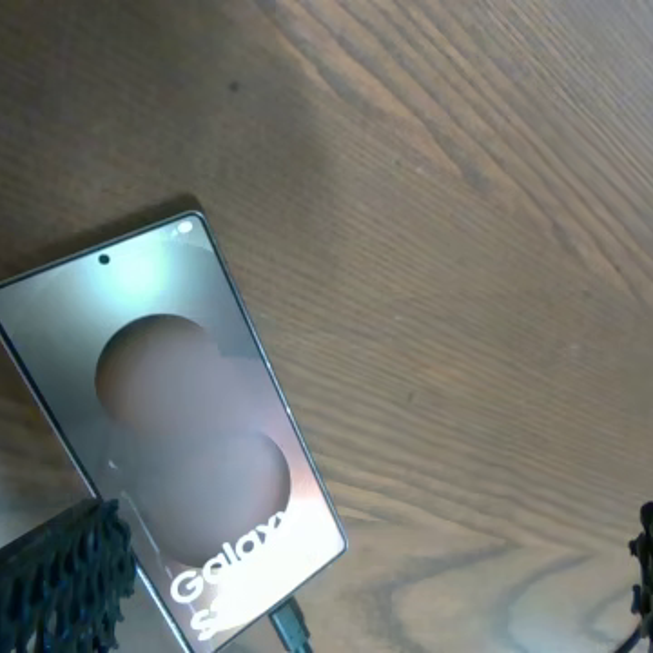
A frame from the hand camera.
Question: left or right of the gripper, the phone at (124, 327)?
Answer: Going by the photo, left.

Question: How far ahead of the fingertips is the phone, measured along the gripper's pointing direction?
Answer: 11.2 cm from the fingertips.

